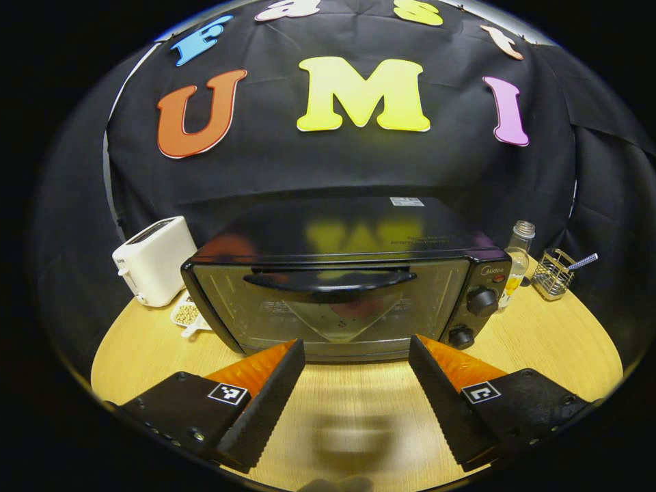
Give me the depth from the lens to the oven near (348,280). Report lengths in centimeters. About 14.8 cm
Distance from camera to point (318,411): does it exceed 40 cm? Nope
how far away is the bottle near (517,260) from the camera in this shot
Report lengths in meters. About 0.232 m
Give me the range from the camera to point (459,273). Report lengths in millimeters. About 157 mm
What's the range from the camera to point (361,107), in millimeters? About 418 mm
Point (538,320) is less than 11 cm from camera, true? Nope
